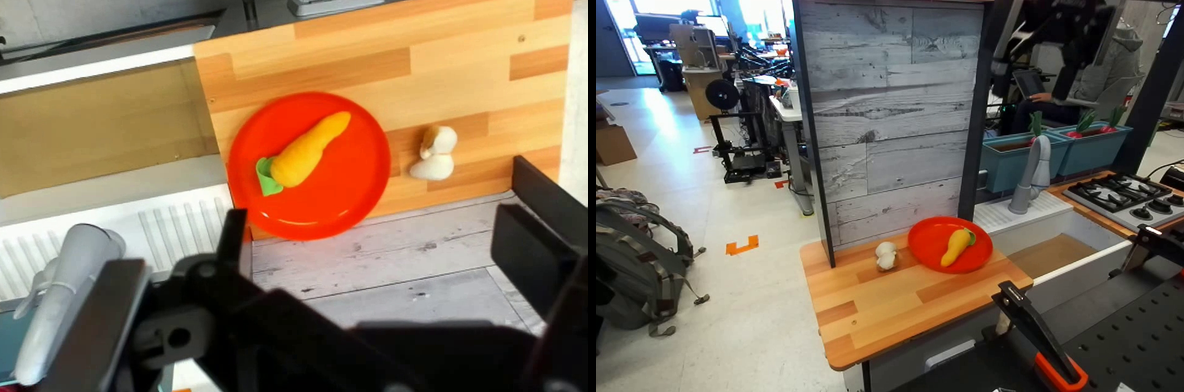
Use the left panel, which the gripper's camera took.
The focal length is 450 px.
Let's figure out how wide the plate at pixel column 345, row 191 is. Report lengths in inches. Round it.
8 inches

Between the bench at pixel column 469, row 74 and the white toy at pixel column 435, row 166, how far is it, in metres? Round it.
0.11 metres

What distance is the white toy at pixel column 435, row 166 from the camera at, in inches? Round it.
21 inches

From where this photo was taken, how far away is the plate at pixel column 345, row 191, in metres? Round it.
0.55 metres

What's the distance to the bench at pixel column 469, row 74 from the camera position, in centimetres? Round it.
52 centimetres

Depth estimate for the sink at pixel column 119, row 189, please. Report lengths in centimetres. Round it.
59 centimetres

